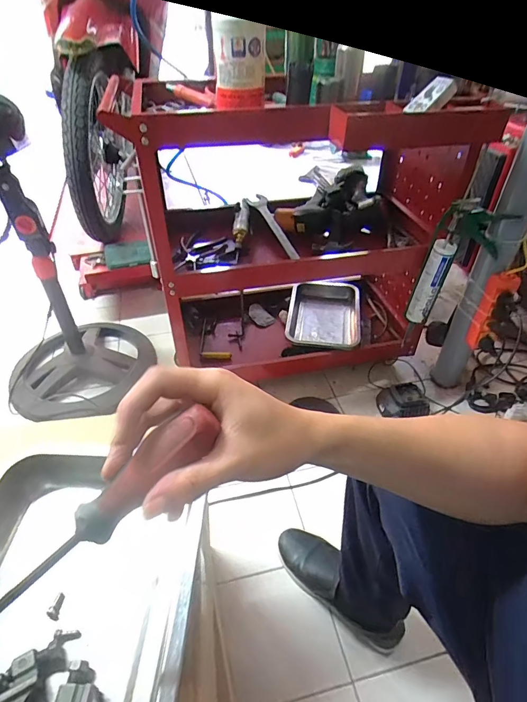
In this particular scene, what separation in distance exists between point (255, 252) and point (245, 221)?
0.265 feet

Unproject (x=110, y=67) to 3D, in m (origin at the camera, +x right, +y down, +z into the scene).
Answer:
(-0.432, -0.799, 1.150)

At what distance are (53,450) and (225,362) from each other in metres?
0.738

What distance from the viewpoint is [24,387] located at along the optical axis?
1.073m

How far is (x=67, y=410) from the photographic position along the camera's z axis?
1038mm

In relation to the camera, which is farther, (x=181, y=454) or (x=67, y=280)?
(x=67, y=280)

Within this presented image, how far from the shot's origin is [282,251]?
100.5cm

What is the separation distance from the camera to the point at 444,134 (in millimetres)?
563

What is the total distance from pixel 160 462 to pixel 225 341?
959mm

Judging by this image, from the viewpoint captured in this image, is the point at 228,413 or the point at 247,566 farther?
the point at 247,566

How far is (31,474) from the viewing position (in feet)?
1.333

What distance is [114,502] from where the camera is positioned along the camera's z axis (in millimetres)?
240

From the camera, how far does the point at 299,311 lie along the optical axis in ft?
4.088

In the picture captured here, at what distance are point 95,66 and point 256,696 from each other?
1.378 meters

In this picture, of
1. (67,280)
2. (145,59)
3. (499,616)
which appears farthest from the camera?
(67,280)

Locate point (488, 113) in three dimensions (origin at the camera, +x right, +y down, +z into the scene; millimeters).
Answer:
(339, -357, 614)

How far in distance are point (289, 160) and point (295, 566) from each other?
2.321 m

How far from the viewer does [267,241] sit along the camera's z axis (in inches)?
40.18

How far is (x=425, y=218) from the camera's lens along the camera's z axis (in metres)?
1.004

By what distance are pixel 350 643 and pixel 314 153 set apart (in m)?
2.246

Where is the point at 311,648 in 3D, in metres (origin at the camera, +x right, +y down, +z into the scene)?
(0.084, 0.518, 0.708)

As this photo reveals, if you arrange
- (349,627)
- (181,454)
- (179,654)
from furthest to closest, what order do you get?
(349,627), (179,654), (181,454)
